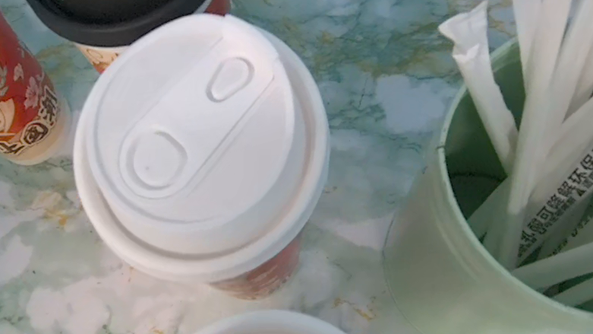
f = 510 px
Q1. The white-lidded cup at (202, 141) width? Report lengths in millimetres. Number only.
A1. 87

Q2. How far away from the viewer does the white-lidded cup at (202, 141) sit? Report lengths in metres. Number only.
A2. 0.166

